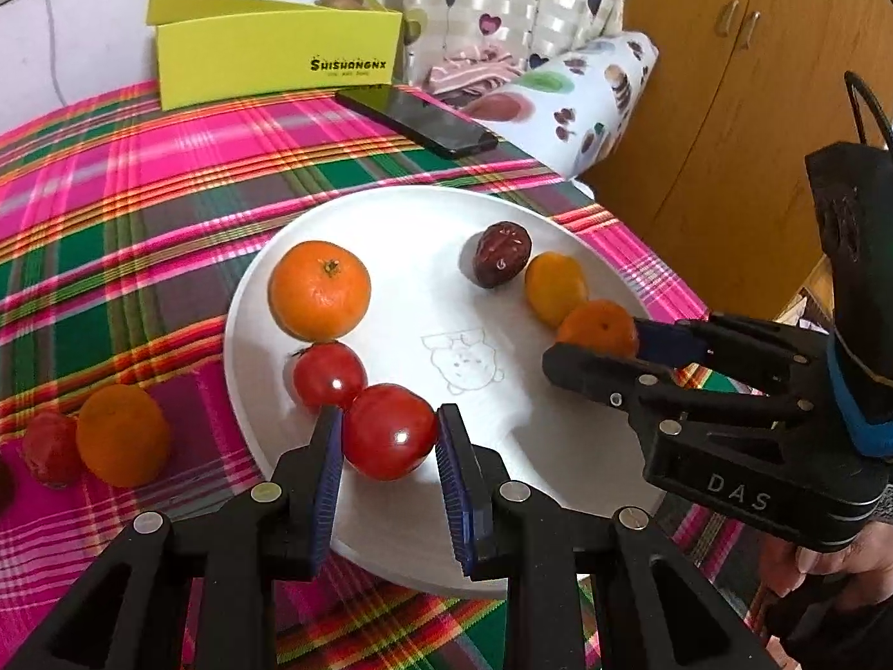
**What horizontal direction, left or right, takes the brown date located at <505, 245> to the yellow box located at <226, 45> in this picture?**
left

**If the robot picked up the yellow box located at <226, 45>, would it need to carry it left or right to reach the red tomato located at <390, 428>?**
right

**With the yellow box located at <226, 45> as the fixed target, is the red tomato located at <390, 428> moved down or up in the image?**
up

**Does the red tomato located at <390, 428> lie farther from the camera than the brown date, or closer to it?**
closer

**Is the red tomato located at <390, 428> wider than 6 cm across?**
No.

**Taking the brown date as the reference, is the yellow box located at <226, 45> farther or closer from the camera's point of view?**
farther

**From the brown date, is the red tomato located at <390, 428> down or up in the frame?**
down

